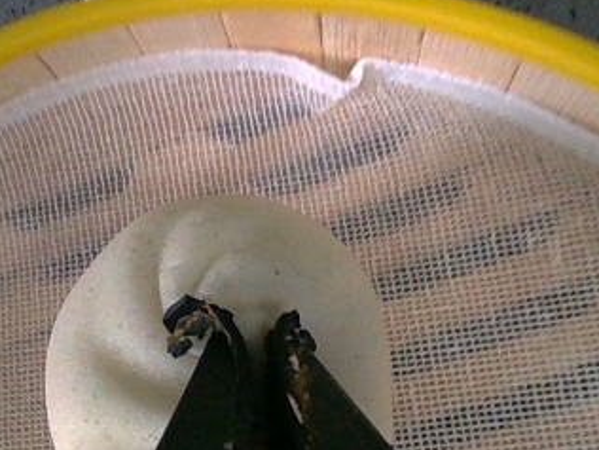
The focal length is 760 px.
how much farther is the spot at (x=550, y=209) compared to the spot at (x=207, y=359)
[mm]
63 millimeters.
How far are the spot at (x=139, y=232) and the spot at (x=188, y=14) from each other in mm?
48 millimeters.
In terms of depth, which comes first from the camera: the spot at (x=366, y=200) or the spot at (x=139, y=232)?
The spot at (x=139, y=232).
